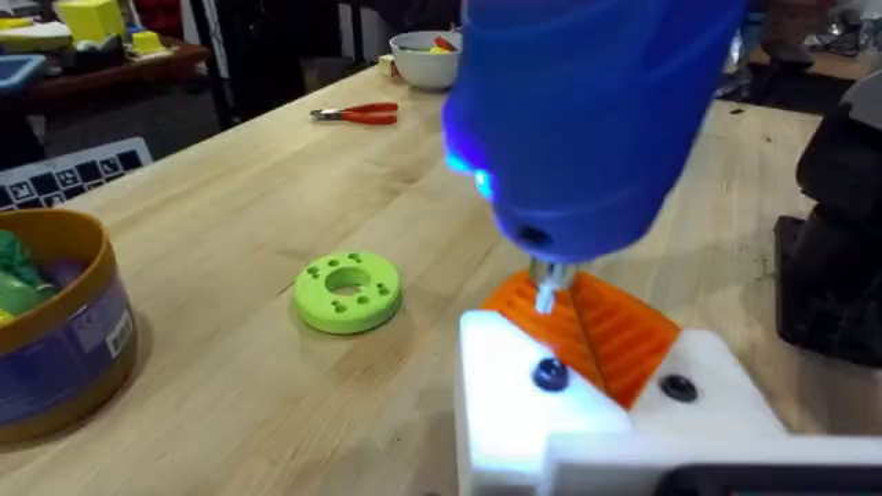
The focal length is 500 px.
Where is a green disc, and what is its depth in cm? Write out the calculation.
Location: (347, 292)
Opposite edges: (291, 292), (401, 292)
Span in the image = 401 - 291 = 110 px
True span ≈ 9.0 cm
Distance = focal length · true span / span in the image = 500 · 9.0 / 110 = 40.9 cm
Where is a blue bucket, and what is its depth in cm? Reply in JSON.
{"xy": [55, 331], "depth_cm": 28.8}
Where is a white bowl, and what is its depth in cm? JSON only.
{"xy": [425, 59], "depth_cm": 81.2}
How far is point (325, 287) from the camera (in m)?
0.415
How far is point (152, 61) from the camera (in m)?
1.373
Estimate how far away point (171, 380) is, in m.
0.360
